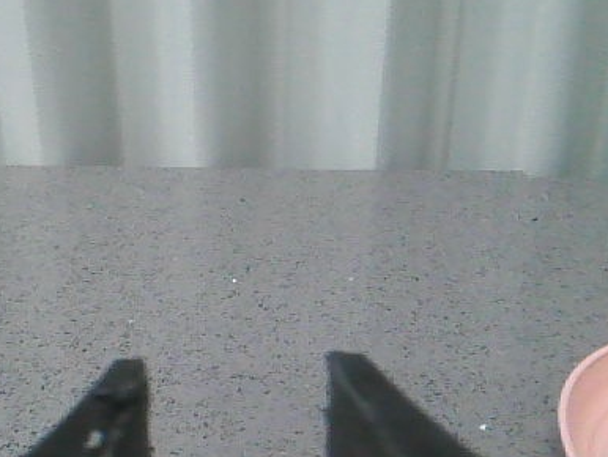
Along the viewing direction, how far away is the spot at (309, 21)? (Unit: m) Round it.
0.64 metres
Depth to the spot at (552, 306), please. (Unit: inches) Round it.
18 inches
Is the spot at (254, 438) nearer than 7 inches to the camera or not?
No
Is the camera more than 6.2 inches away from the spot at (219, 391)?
Yes
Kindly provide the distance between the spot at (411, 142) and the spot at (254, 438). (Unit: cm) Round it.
40 centimetres
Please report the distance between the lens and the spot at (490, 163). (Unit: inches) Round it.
27 inches
